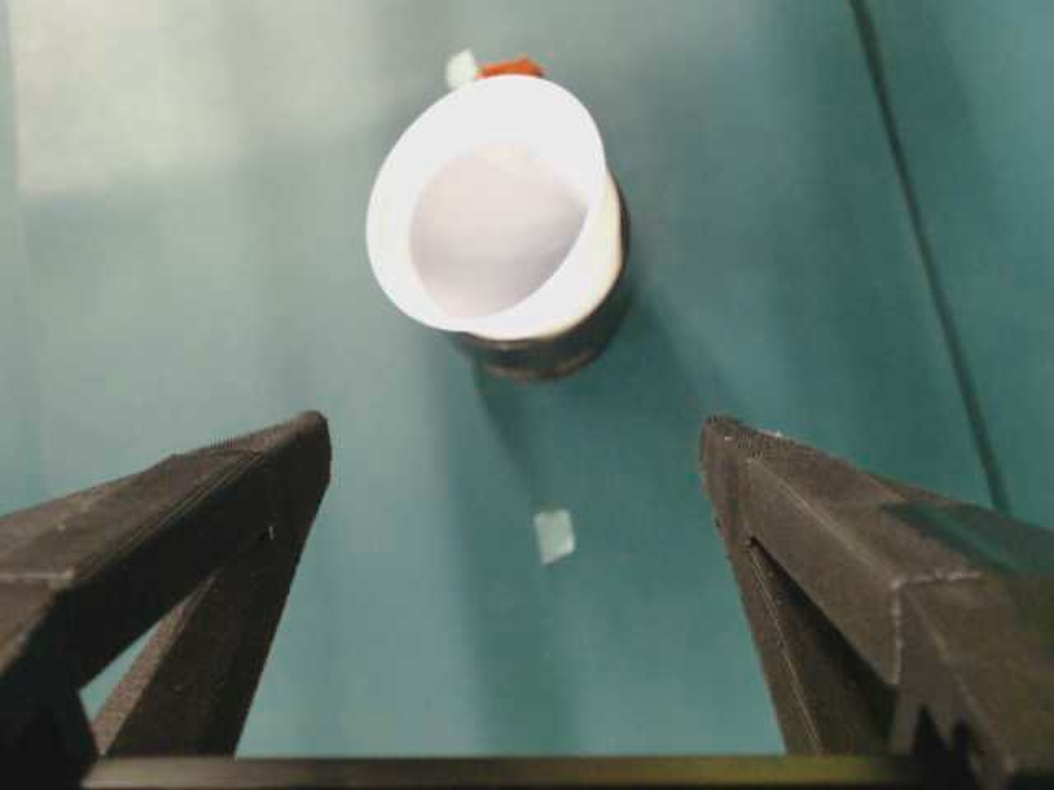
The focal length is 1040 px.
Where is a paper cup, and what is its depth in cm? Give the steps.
Location: (496, 218)
Opposite edges: (368, 227), (624, 227)
Size in the image = 624 - 368 = 256 px
True size ~ 7.8 cm
Depth = focal length * true size / size in the image = 1040 * 7.8 / 256 = 31.7 cm
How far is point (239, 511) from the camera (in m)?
0.09
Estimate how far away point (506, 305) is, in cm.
35.8
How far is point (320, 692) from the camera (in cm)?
36.5
